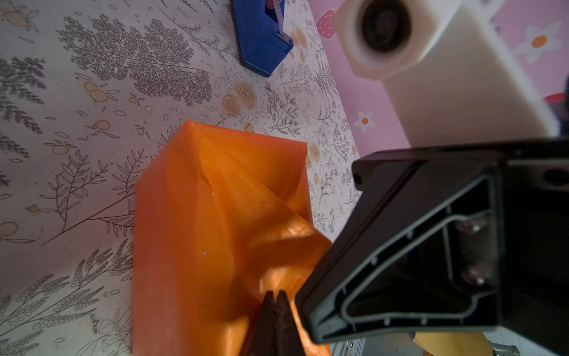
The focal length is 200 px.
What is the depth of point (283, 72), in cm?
38.6
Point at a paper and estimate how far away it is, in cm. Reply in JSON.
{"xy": [200, 230], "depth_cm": 8.3}
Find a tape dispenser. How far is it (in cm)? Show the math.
Pixel: (261, 37)
Endpoints: (237, 40), (285, 33)
Size in the image = sqrt((285 - 237)^2 + (40 - 33)^2) = 49 px
Physical size: about 7.4 cm
Distance = focal length * physical size / size in the image = 200 * 7.4 / 49 = 30.2 cm
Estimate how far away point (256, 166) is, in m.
0.106
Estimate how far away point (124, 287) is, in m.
0.159
